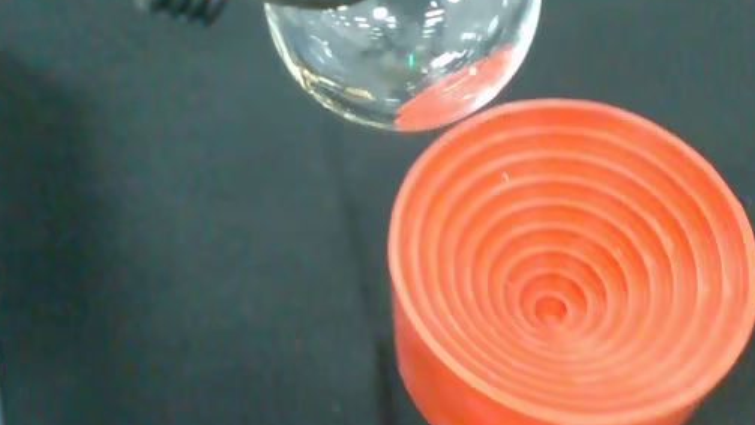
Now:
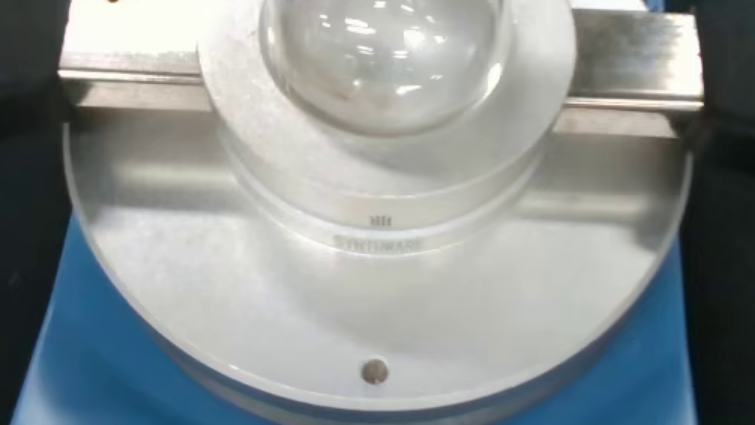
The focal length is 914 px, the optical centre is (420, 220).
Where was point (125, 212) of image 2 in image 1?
out of view
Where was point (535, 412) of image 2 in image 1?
out of view
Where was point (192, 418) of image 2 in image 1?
out of view
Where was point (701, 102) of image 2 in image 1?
out of view
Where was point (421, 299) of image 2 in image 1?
out of view
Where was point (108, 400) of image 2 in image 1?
out of view
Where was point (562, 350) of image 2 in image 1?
out of view
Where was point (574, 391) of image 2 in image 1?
out of view
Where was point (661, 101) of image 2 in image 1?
out of view
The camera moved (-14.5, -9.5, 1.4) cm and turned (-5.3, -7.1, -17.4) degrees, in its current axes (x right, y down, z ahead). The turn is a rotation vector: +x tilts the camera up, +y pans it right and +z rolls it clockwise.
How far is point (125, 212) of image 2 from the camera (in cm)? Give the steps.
Same point in image 1: out of view, so can't triangulate
Depth by eye ≈ 19.7 cm
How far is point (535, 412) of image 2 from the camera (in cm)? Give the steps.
Same point in image 1: out of view, so can't triangulate
Depth by eye ≈ 21.8 cm
